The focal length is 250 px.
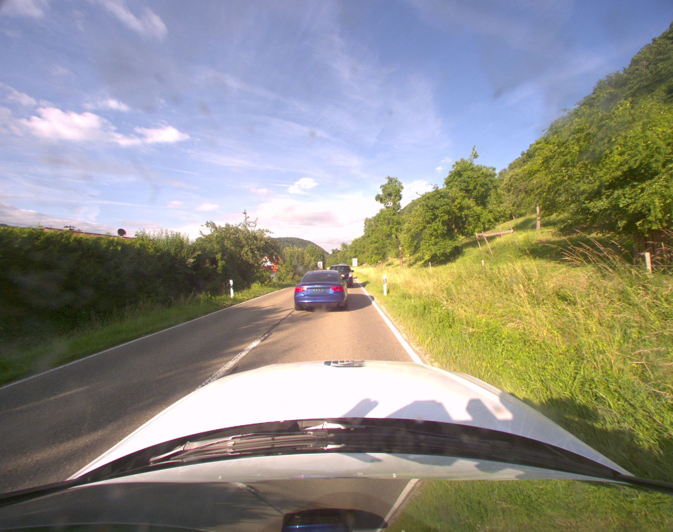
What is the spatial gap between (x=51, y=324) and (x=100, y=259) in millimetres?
2819

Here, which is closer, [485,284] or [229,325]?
[229,325]

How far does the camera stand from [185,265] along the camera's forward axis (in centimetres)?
1405

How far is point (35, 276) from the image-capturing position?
7.60 m

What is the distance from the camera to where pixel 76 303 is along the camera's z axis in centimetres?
938

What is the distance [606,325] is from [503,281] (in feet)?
11.1

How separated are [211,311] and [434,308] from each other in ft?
25.4

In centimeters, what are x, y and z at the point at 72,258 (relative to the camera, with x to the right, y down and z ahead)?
(-929, -20, 869)

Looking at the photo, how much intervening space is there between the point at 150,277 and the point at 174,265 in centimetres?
191

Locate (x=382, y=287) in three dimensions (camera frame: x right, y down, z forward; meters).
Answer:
(2.32, 1.27, 14.06)

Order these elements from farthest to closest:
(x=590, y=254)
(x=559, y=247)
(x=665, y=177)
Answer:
1. (x=559, y=247)
2. (x=590, y=254)
3. (x=665, y=177)

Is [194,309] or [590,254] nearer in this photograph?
[194,309]

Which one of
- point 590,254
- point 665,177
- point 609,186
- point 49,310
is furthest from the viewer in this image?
point 590,254

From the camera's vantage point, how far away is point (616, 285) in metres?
4.32

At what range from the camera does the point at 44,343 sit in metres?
7.46

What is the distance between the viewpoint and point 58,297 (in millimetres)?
8671

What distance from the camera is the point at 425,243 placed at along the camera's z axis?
2126 cm

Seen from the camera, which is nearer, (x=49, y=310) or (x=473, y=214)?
(x=49, y=310)

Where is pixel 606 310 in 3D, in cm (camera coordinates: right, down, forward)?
(439, 74, 416)

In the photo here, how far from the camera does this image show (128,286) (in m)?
11.2

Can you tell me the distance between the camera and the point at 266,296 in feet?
45.5

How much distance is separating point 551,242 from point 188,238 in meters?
20.9

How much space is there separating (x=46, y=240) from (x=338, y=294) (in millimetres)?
9720
